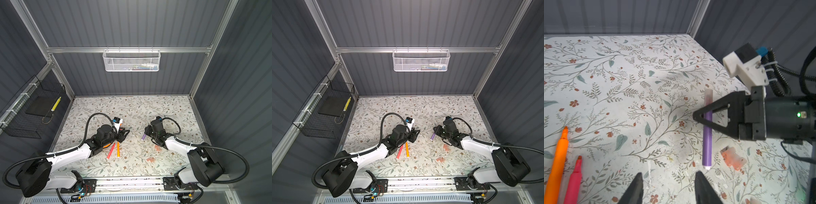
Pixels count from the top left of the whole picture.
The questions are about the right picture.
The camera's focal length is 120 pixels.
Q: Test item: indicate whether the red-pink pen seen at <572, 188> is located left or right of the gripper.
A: left
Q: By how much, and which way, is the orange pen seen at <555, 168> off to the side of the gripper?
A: left by 165mm
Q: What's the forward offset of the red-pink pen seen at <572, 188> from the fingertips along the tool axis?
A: around 49mm
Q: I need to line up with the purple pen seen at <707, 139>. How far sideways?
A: right by 68mm
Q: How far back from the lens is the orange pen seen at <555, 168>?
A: around 180mm
